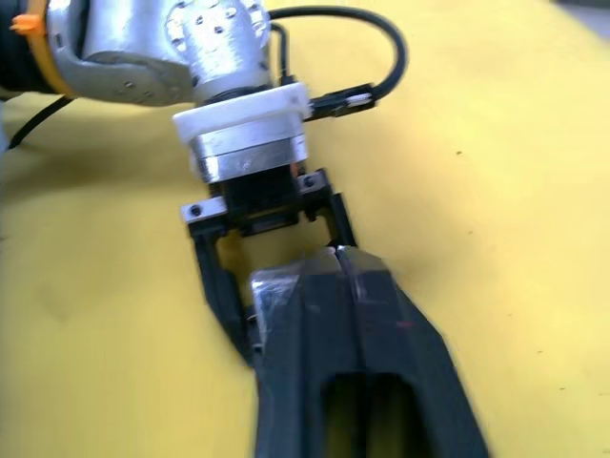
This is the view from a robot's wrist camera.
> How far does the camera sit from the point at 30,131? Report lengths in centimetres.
25.7
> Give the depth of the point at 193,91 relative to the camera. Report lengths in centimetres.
18.3
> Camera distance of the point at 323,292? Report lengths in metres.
0.070
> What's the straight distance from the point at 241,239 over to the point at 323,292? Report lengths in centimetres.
15.6
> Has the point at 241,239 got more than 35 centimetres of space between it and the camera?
no
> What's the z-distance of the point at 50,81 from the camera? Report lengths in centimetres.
19.1
